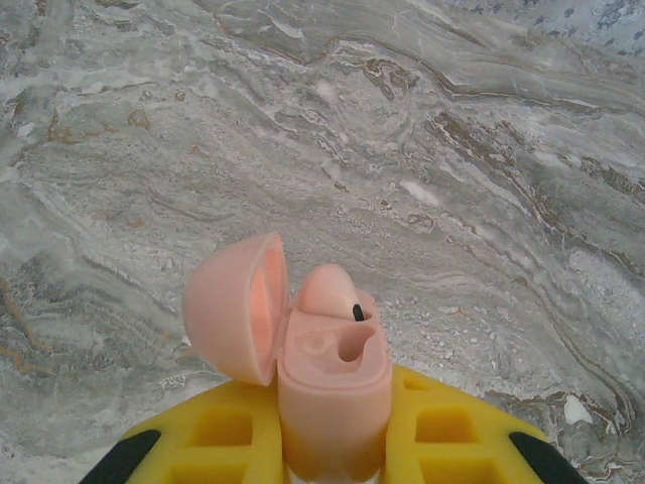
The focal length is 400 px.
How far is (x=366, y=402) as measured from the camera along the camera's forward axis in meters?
0.061

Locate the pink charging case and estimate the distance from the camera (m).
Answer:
[336,388], 0.060 m

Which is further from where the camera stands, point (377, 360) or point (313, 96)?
point (313, 96)

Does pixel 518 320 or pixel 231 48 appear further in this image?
pixel 231 48

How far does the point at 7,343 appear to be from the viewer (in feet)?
0.598

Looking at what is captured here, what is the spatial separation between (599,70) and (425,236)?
37.5 cm

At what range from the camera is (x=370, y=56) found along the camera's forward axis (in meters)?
0.350

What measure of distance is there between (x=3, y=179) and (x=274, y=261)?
0.212 metres

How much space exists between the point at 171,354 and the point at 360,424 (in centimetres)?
16.6

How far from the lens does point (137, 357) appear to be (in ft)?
0.643

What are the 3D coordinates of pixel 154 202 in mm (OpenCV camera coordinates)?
(-102, -24, 233)

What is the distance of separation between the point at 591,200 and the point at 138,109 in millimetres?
381

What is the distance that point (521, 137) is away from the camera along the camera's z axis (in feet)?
1.200

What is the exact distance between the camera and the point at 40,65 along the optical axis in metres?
0.249

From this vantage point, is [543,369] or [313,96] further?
[313,96]

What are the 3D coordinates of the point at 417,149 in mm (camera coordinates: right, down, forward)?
(73, -75, 318)

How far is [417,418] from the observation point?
6.7 centimetres

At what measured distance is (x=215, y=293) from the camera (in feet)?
0.212
